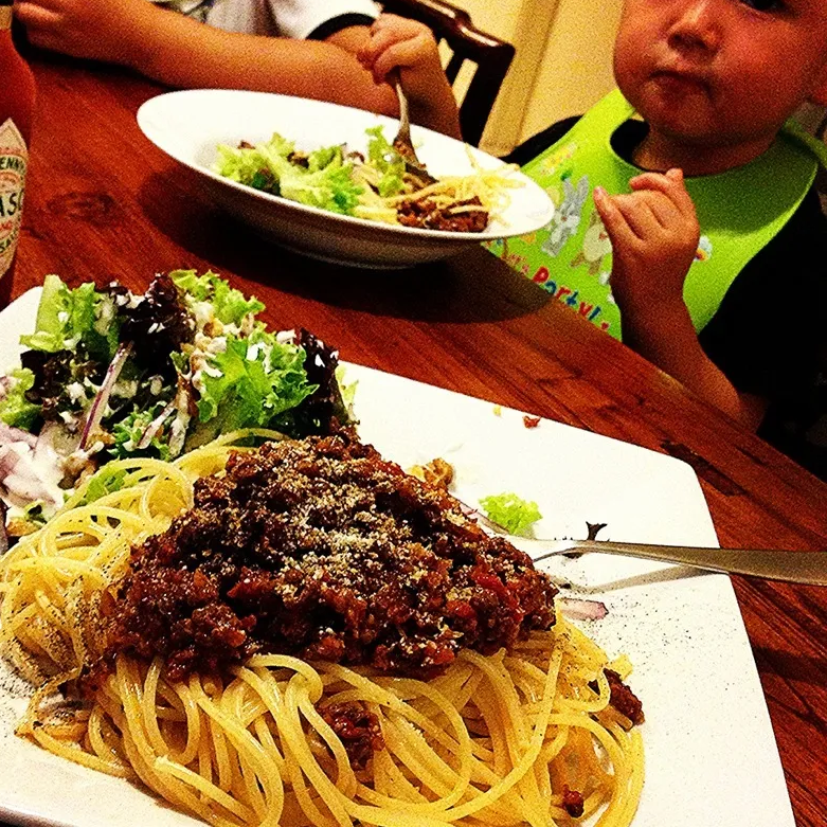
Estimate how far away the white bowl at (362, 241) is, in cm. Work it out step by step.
Edge pixels: (137, 120), (549, 223)
Actual size ≈ 16.6 cm
Size in pixels = √((549 - 137)² + (223 - 120)²) = 425 px
Focal length ≈ 1360 px
Depth = focal length · actual size / size in pixels = 1360 · 16.6 / 425 = 53.1 cm
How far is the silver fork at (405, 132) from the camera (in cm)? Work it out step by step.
Edge pixels: (396, 75), (431, 182)
Actual size ≈ 4.8 cm
Size in pixels = √((431 - 396)² + (182 - 75)²) = 113 px
Depth = focal length · actual size / size in pixels = 1360 · 4.8 / 113 = 57.8 cm
